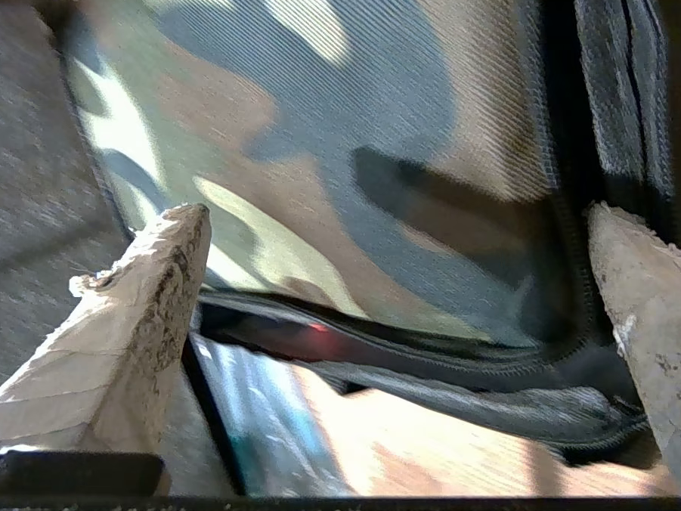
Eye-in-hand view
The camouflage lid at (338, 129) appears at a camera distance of 0.152 metres.
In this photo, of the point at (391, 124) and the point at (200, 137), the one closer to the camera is the point at (391, 124).
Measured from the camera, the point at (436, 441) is 0.481 metres away.
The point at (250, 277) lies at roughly 0.244 metres from the camera.
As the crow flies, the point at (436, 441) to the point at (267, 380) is 0.256 metres.
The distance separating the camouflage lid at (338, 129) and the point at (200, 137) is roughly 0.081 metres.
